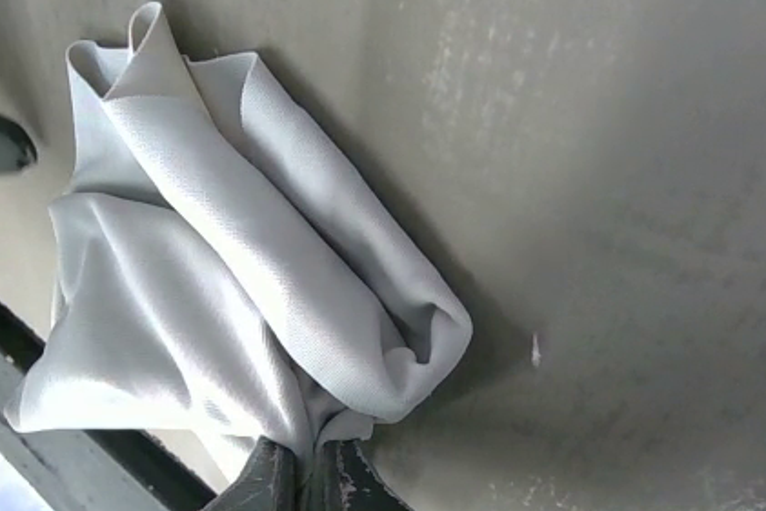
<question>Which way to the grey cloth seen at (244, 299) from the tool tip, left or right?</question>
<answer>The grey cloth seen at (244, 299) lies to the gripper's left.</answer>
